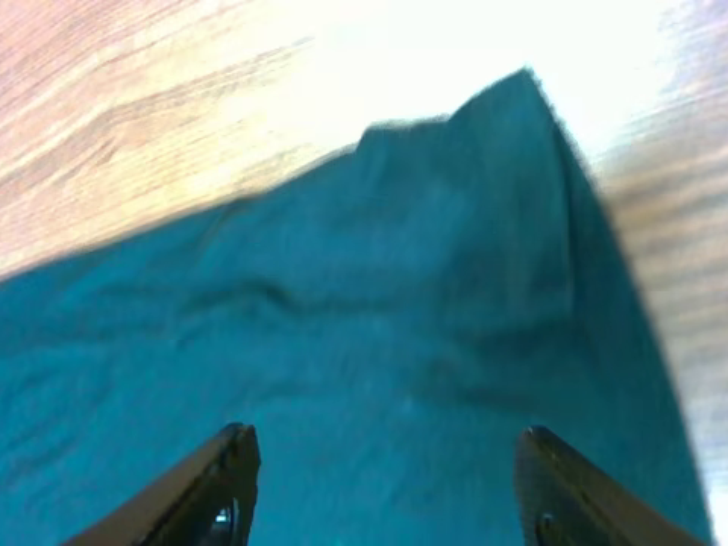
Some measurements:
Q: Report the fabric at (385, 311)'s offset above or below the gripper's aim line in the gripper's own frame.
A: 0.031m down
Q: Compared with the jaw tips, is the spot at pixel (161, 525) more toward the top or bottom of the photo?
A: bottom
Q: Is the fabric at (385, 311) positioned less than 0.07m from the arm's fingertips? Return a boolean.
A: false
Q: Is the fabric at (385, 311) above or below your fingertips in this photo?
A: above
